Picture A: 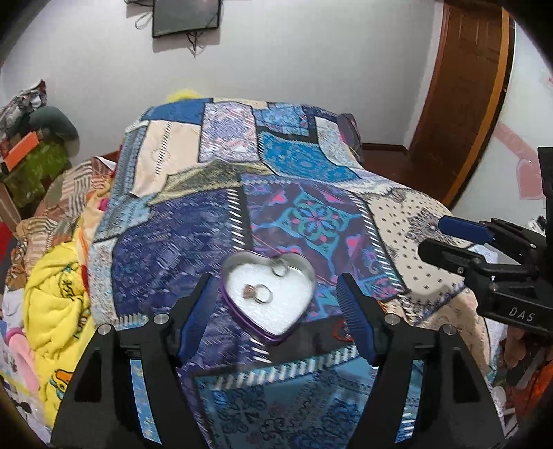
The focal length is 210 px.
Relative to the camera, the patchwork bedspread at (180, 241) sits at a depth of 245mm.
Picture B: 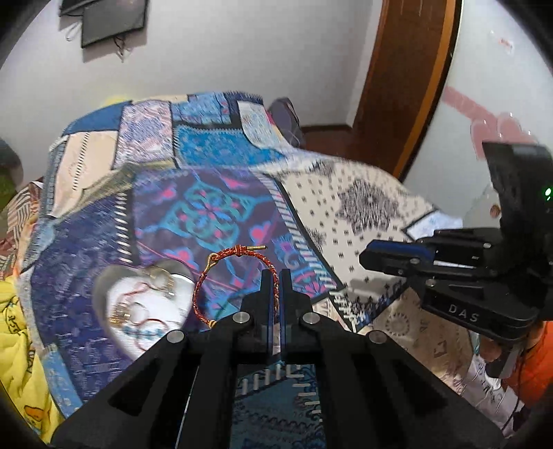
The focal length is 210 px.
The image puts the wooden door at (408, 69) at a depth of 1174mm.
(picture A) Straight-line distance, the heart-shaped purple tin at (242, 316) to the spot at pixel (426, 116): 2281mm.
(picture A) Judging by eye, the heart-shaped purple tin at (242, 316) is 180mm from the camera.
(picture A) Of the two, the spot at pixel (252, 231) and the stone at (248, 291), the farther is the spot at pixel (252, 231).
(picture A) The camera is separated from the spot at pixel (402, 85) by 1395mm.
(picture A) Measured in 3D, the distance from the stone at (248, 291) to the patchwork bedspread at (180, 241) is 111mm.
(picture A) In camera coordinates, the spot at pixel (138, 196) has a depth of 378mm.
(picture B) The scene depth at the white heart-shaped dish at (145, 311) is 141mm.
